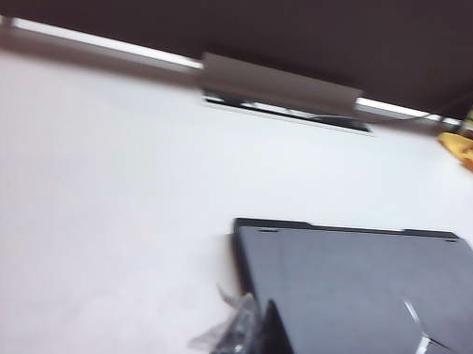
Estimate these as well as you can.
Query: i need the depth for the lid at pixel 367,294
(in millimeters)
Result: 475 millimeters, roughly.
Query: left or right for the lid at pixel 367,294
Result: Confirmed: right.
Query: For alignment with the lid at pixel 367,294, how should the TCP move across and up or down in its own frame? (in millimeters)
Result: It's 82 millimeters right and 296 millimeters down.
